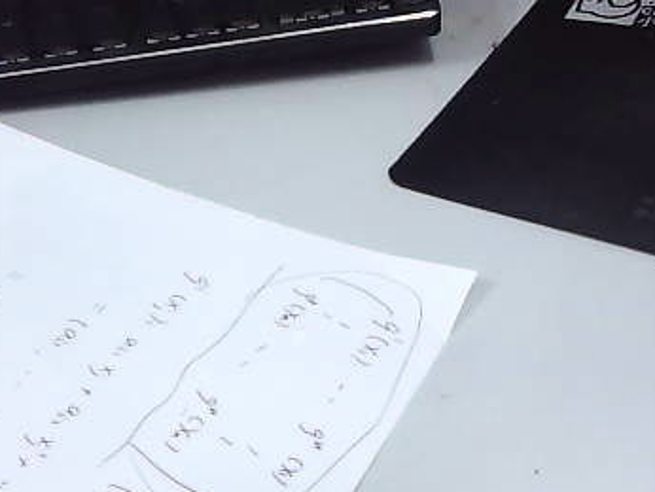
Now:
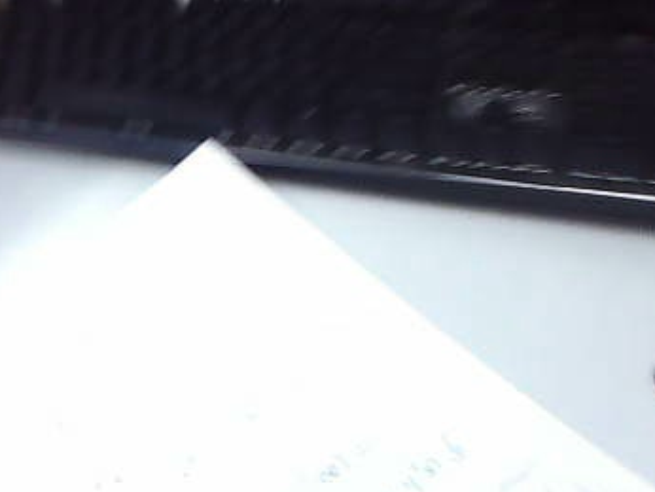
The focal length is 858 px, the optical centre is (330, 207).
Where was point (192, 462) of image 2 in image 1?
out of view
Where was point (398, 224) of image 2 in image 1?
[126, 115]
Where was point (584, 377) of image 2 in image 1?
[321, 190]
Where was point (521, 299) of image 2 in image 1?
[255, 145]
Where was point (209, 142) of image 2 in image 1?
out of view
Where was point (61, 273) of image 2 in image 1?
out of view
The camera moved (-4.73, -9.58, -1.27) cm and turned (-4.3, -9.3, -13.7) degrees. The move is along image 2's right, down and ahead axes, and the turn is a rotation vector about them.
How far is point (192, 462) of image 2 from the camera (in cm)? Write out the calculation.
In image 1: out of view, so can't triangulate
Depth ≈ 32.9 cm
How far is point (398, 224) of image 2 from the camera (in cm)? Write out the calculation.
In image 1: (126, 115)
Lens distortion: small
With the camera's turn undone = (126, 115) rotated by (4.3, 9.3, 13.7) degrees = (301, 24)
Disparity in y = 24 - 224 = -200 px
Pixels from centre = 24 - 207 = -183 px
Depth = (focal length * move down - pixels from centre * move ahead) / disparity = (858 * (-9.58) - (-183) * (-1.27)) / (-200) = (-8219.64 - 232.41) / (-200) = -8452.05 / (-200) = 42.3 cm
